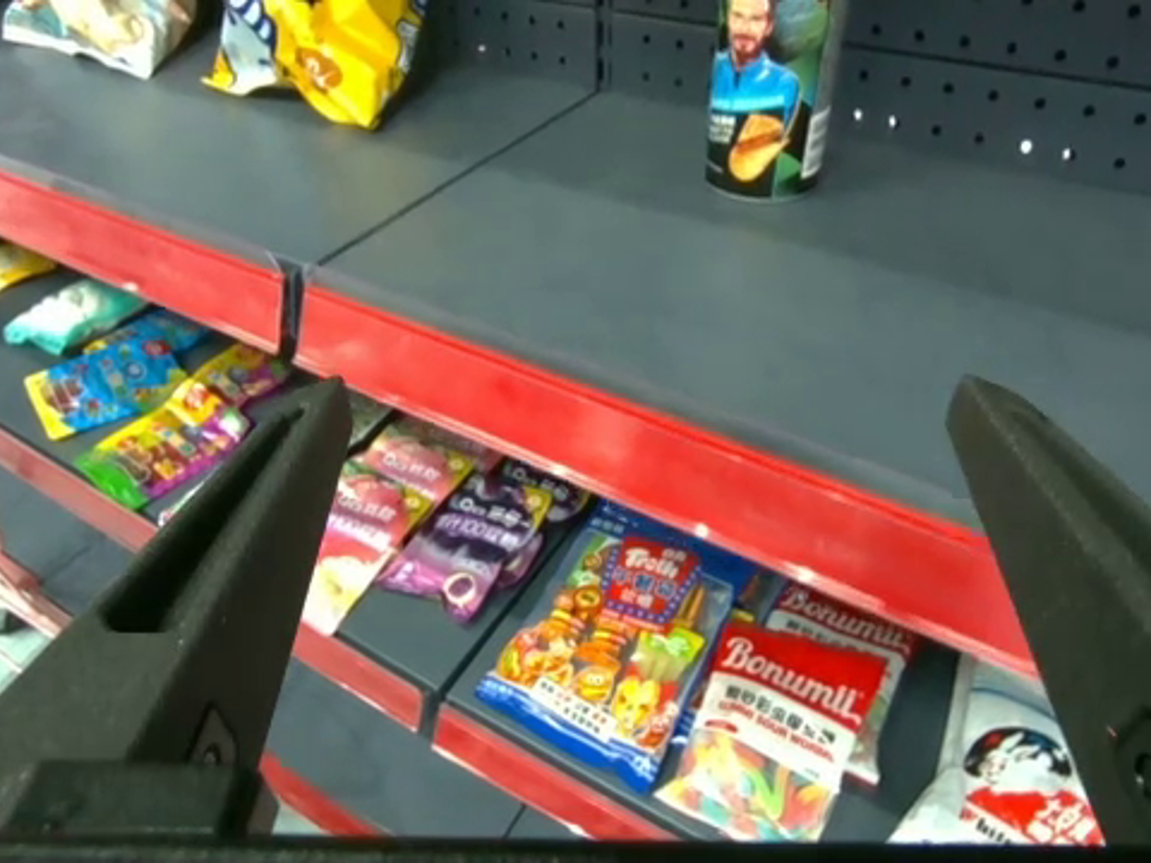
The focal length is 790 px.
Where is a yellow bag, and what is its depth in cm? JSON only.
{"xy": [329, 49], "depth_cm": 49.8}
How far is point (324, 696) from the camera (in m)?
1.096
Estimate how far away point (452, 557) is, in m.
0.759
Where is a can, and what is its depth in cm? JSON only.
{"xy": [782, 34], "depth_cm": 36.9}
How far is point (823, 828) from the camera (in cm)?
57.7
